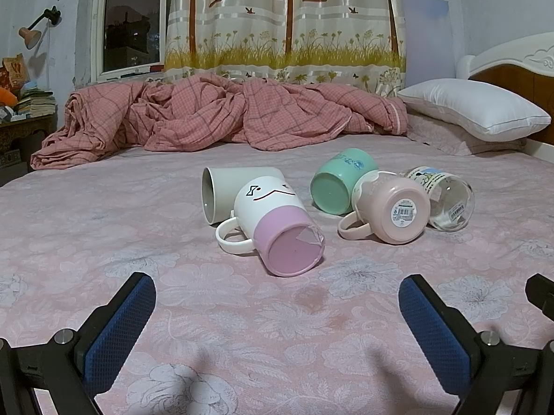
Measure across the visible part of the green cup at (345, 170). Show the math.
True span ≈ 11.6 cm
Endpoints: (322, 210), (359, 149)
Span in the image = sqrt((359 - 322)^2 + (210 - 149)^2) = 71 px
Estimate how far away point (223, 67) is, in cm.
123.8
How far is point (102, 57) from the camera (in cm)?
138.4
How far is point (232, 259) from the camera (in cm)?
30.3
